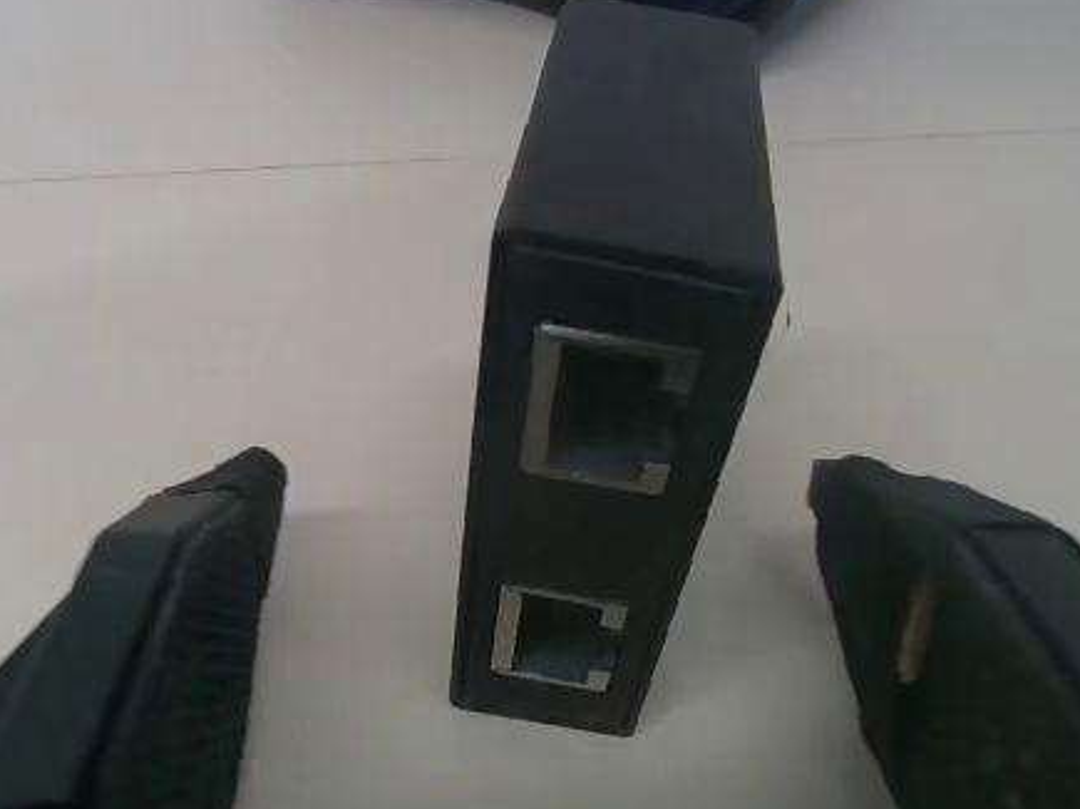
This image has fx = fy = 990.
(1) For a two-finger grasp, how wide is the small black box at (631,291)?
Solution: 0.8 inches
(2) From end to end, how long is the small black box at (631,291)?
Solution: 3.0 inches
